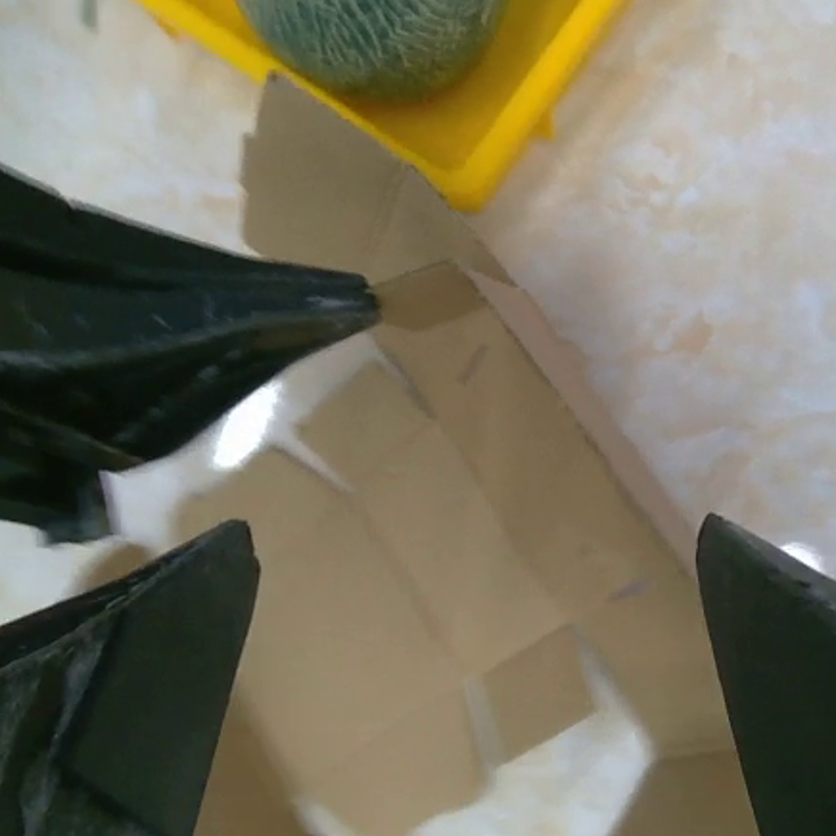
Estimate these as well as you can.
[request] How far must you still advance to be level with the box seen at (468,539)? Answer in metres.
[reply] About 0.106 metres
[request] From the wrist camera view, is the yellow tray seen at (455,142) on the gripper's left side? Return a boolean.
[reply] True
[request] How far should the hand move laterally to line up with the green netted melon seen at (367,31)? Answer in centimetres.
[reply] Left by 4.5 centimetres
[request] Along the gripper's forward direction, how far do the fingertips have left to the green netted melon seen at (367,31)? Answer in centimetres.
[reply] About 21.8 centimetres
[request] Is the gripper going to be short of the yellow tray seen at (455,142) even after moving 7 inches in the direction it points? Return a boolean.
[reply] True
